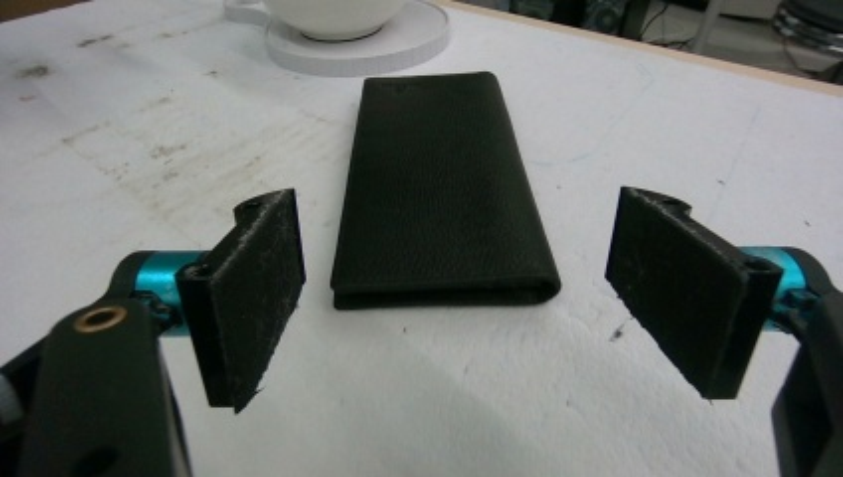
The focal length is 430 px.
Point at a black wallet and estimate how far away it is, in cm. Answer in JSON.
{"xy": [444, 241], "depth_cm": 18.7}
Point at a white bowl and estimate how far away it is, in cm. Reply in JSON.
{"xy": [333, 20], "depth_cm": 33.6}
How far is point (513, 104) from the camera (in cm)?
30.4
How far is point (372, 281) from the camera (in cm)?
17.3
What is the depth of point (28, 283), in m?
0.197
